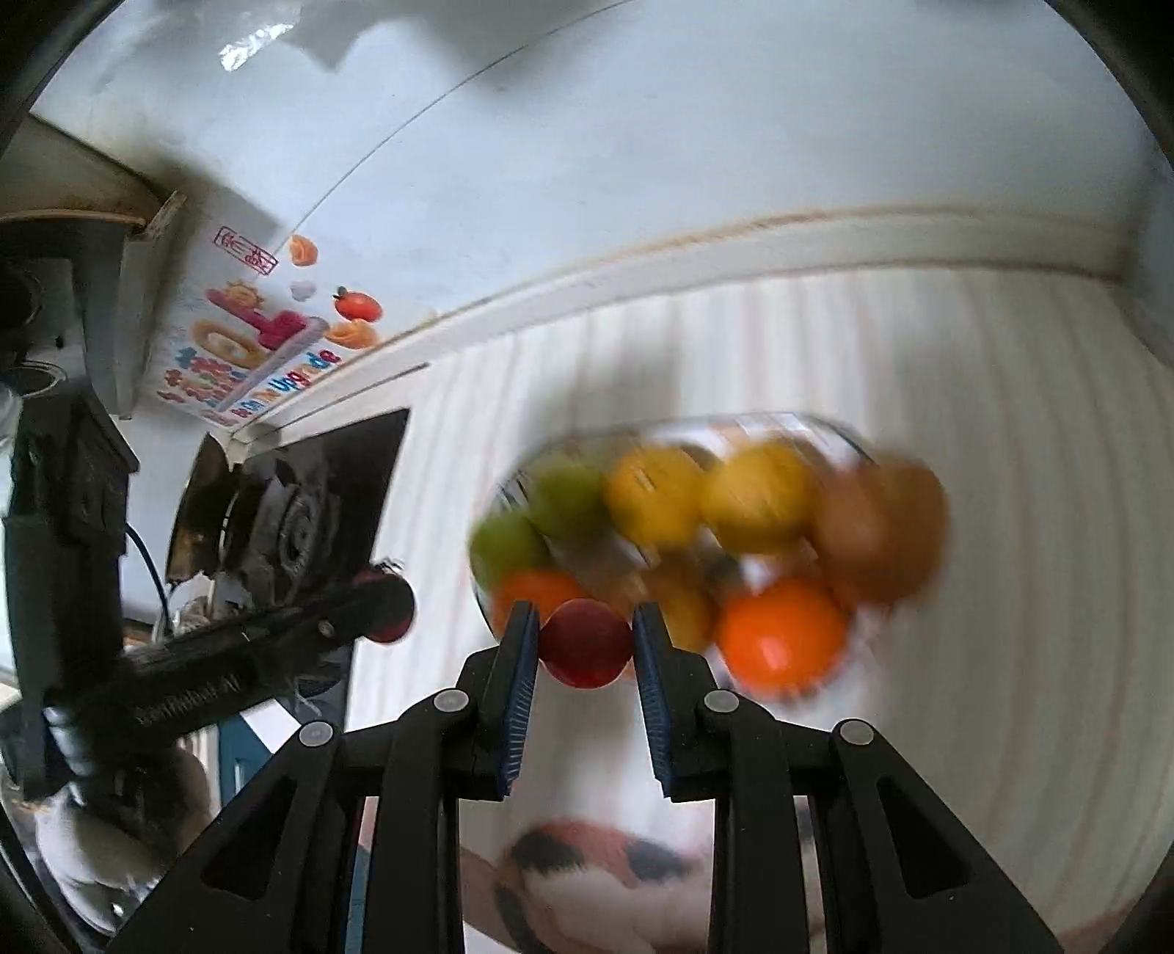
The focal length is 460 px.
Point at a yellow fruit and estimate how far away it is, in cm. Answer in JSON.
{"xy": [654, 485], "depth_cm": 22.9}
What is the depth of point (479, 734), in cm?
7.1
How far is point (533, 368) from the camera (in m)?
0.40
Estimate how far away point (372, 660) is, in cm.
39.4
